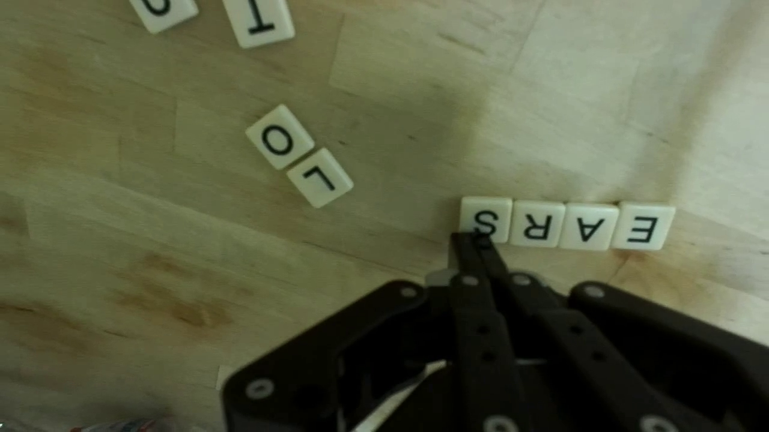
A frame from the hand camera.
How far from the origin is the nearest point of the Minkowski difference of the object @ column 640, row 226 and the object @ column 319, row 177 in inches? Approximately 3.8 inches.
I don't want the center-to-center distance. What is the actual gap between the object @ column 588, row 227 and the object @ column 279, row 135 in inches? Approximately 3.7 inches.
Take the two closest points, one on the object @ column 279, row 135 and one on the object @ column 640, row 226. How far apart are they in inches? Approximately 4.4 inches.
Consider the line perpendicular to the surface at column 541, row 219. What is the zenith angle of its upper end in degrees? Approximately 3 deg.
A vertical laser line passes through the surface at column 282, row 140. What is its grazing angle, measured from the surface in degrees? Approximately 89 deg.
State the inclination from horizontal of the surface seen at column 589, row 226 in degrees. Approximately 2 deg.
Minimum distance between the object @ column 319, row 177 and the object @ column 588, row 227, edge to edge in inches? Approximately 3.1 inches.
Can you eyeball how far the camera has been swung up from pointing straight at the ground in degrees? Approximately 32 deg.
